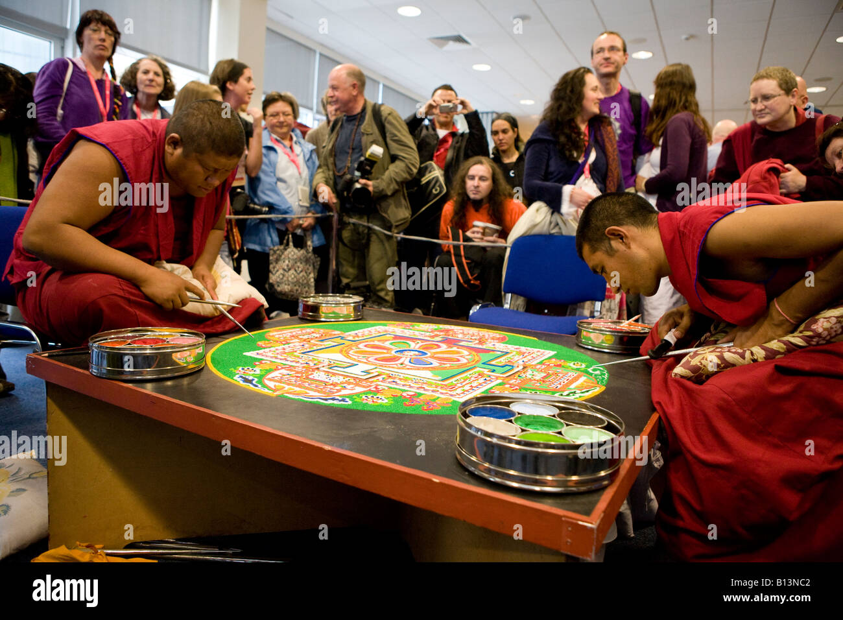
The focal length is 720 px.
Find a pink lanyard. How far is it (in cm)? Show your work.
Position in the image: (97, 93)
Opposite edges: (86, 67), (107, 119)
Size in the image = √((107 − 86)² + (119 − 67)²) = 56 px
Real size ≈ 27.6 cm
Distance from the camera = focal length × real size ÷ size in the image = 720 × 27.6 ÷ 56 = 354.9 cm
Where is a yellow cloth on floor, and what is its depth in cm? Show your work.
Position in the image: (83, 555)
Opposite edges: (34, 558), (157, 560)
Size in the image = √((157 − 34)² + (560 − 558)²) = 123 px
Real size ≈ 28.9 cm
Distance from the camera = focal length × real size ÷ size in the image = 720 × 28.9 ÷ 123 = 169.2 cm
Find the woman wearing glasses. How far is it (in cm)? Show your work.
Position in the image: (281, 195)
Opposite edges: (278, 310), (286, 94)
Size in the image = √((286 − 278)² + (310 − 94)²) = 216 px
Real size ≈ 119.6 cm
Distance from the camera = focal length × real size ÷ size in the image = 720 × 119.6 ÷ 216 = 398.7 cm
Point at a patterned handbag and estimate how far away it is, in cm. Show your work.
Position in the image: (292, 268)
Opposite edges: (285, 299), (306, 230)
Size in the image = √((306 − 285)² + (299 − 230)²) = 72 px
Real size ≈ 37.9 cm
Distance from the camera = focal length × real size ÷ size in the image = 720 × 37.9 ÷ 72 = 379.0 cm
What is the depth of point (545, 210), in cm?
330.9
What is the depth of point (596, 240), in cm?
218.4
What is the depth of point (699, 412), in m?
1.744
